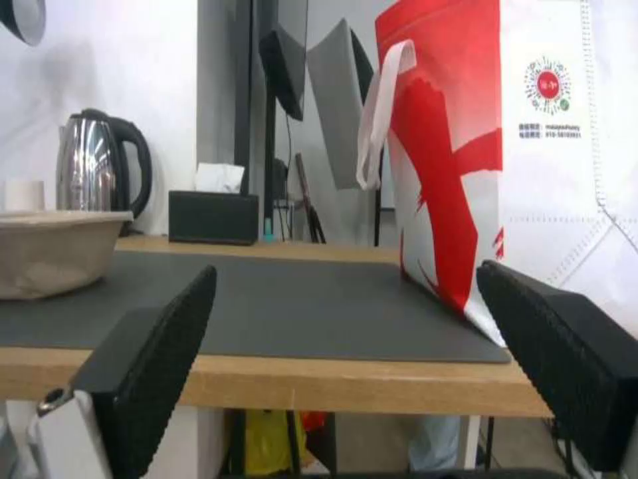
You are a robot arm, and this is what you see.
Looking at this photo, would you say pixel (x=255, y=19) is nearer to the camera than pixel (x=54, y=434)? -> nope
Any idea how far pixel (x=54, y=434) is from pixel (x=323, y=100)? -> approximately 216.5 centimeters
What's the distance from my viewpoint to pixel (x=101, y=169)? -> approximately 78.1 centimeters
